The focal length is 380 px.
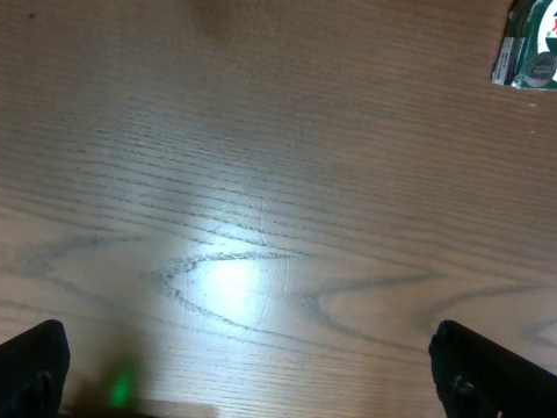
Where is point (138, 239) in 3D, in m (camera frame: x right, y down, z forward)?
(-0.097, 0.021, 0.255)

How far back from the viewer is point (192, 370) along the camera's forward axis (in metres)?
0.312

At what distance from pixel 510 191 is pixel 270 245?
167mm

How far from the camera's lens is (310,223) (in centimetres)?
26.4

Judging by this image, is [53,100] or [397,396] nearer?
[53,100]

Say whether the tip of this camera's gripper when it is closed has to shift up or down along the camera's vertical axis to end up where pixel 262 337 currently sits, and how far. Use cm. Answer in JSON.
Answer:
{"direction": "down", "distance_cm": 6.9}

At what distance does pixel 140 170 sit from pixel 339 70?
13.5cm

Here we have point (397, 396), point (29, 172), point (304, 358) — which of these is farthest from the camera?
point (397, 396)

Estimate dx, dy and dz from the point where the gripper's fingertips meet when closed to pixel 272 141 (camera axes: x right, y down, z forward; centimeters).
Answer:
(0.5, -7.6, 14.1)

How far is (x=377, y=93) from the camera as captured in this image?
0.231 meters

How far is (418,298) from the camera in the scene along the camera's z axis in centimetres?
30.2

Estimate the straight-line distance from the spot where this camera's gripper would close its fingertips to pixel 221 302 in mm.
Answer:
196

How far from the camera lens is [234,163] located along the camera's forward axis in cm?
23.9

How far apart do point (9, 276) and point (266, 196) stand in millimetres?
195

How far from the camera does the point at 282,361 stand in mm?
317

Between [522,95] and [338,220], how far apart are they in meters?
0.135

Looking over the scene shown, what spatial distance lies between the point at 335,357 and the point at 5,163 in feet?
0.934

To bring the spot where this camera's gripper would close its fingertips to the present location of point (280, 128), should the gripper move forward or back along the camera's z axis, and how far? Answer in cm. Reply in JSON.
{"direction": "forward", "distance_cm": 13.8}

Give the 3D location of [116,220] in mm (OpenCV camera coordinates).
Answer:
(-110, 7, 246)

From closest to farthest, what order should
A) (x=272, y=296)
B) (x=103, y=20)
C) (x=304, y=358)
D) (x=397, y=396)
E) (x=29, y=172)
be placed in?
(x=103, y=20)
(x=29, y=172)
(x=272, y=296)
(x=304, y=358)
(x=397, y=396)

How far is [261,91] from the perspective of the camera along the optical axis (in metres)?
0.222

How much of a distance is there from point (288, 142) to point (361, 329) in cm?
16.7

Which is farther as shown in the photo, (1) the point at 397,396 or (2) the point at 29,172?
(1) the point at 397,396

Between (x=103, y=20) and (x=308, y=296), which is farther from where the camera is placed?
(x=308, y=296)

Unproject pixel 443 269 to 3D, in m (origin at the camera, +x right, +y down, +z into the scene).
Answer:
(0.123, 0.046, 0.292)

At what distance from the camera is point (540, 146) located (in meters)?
0.258

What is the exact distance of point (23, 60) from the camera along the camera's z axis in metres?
0.199
